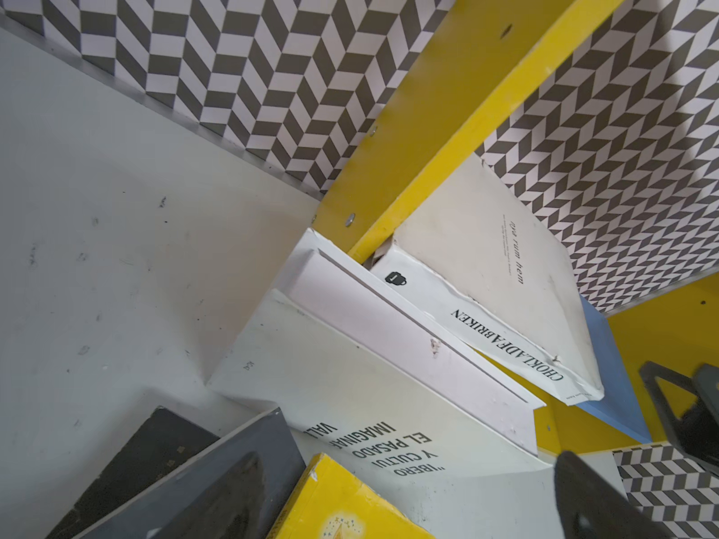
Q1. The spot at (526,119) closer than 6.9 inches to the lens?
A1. no

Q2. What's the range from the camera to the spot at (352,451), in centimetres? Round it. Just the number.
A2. 27

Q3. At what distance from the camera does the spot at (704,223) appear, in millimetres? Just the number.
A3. 475

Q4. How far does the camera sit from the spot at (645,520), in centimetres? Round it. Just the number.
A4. 5

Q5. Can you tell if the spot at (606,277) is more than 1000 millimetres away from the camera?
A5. no

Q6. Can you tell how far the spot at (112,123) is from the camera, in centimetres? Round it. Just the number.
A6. 32

